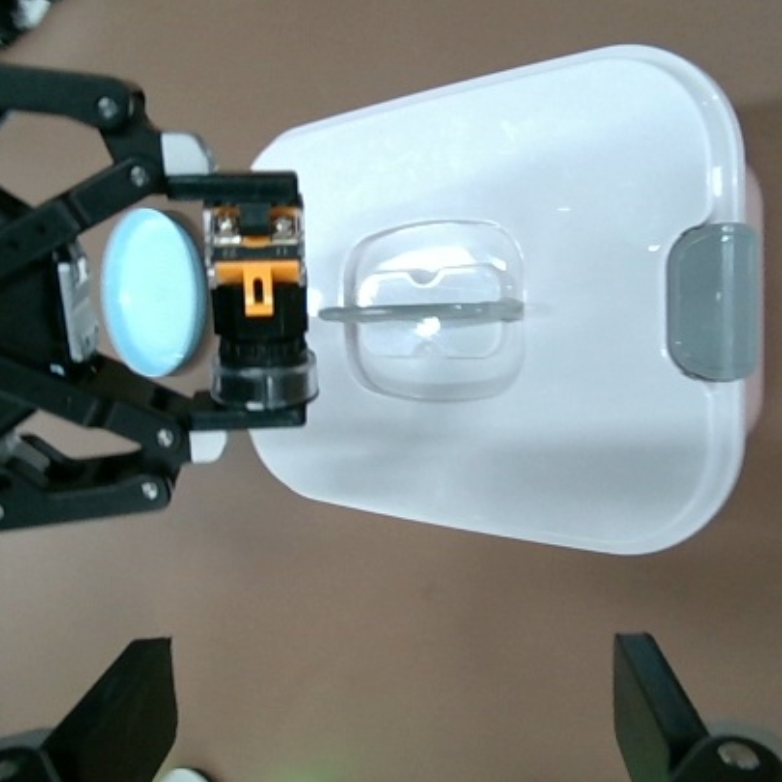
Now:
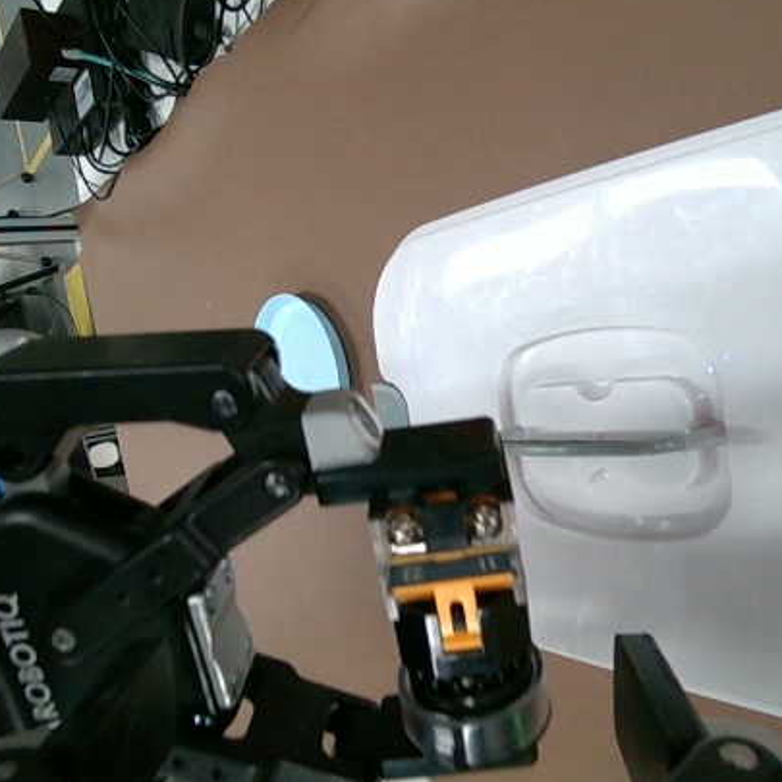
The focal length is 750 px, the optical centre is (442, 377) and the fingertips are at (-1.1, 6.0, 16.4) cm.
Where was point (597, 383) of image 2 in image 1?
[428, 269]
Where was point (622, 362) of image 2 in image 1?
[450, 252]
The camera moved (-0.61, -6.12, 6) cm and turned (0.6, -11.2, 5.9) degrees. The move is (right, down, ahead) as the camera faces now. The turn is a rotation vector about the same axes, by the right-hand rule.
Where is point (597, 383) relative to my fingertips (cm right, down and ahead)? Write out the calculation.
In image 1: (428, 269)
Lens distortion: small
Corrected for the turn = (428, 269) rotated by (-0.6, 11.2, -5.9) degrees = (565, 270)
Parallax in y = 270 − 383 = -113 px
Pixels from centre = 270 − 377 = -107 px
Depth = (focal length × move down − pixels from centre × move ahead) ÷ parallax = (750 × (-6.12) − (-107) × 6) ÷ (-113) = (-4590 − (-642)) ÷ (-113) = -3948 ÷ (-113) = 34.9 cm
Right of the camera = (x − centre x) × depth ÷ focal length = (597 − 442) × 34.9 ÷ 750 = 7.2 cm
Down from the camera = (y − centre y) × depth ÷ focal length = (383 − 377) × 34.9 ÷ 750 = 0.3 cm
Offset = (right, down, depth) − fingertips = (7.2, 0.3, 34.9) − (-1.1, 6.0, 16.4) = (8.3, -5.7, 18.5) cm
Between the fingers? no
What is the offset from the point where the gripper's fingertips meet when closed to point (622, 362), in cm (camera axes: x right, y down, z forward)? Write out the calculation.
In image 1: (450, 252)
Lens distortion: small
Corrected for the turn = (450, 252) rotated by (-0.6, 11.2, -5.9) degrees = (586, 250)
Parallax in y = 250 − 362 = -112 px
Pixels from centre = 250 − 377 = -127 px
Depth = (focal length × move down − pixels from centre × move ahead) ÷ parallax = (750 × (-6.12) − (-127) × 6) ÷ (-112) = (-4590 − (-762)) ÷ (-112) = -3828 ÷ (-112) = 34.2 cm
Right of the camera = (x − centre x) × depth ÷ focal length = (622 − 442) × 34.2 ÷ 750 = 8.2 cm
Down from the camera = (y − centre y) × depth ÷ focal length = (362 − 377) × 34.2 ÷ 750 = -0.7 cm
Offset = (right, down, depth) − fingertips = (8.2, -0.7, 34.2) − (-1.1, 6.0, 16.4) = (9.3, -6.7, 17.8) cm
Between the fingers? no
